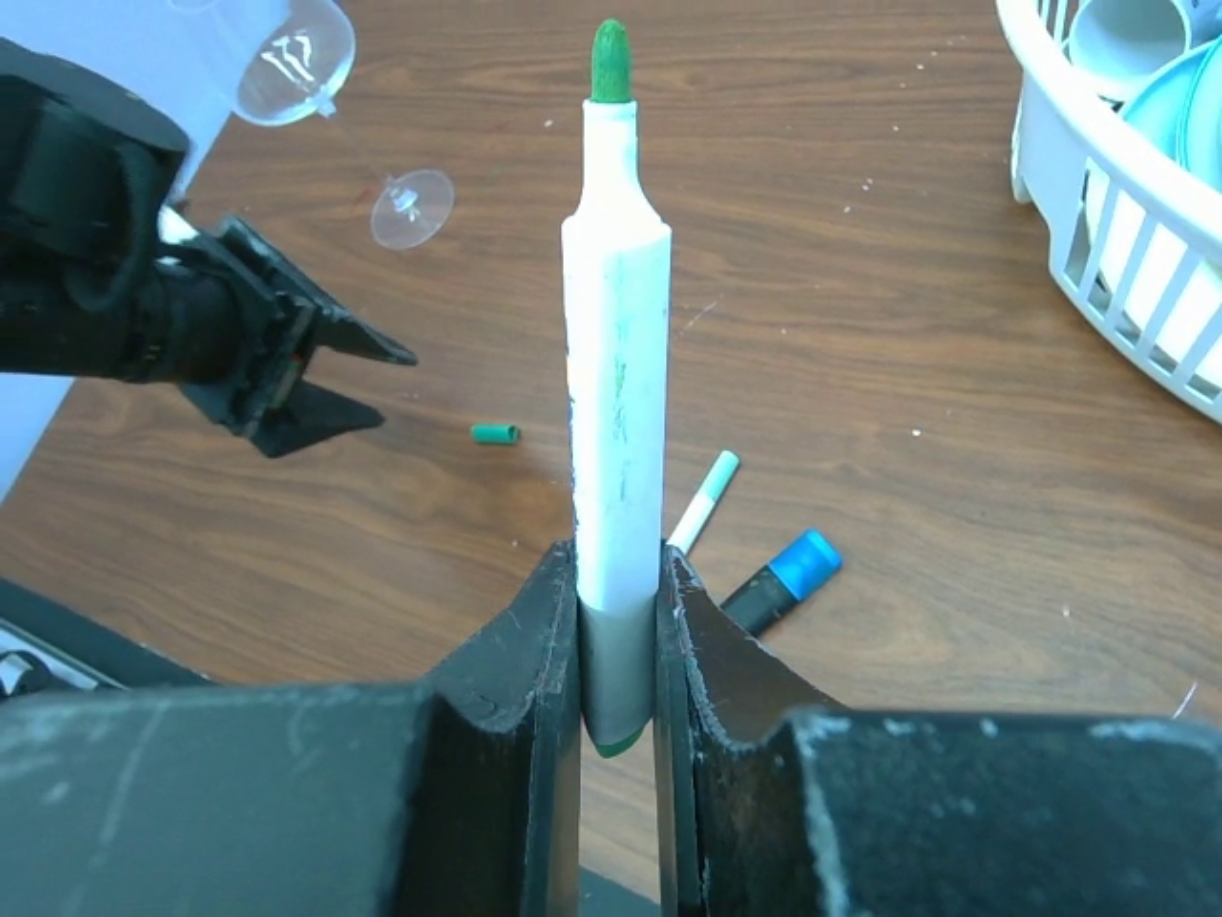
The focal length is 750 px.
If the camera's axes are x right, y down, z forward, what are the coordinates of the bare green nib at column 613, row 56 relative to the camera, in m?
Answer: (-0.001, -0.043, 0.078)
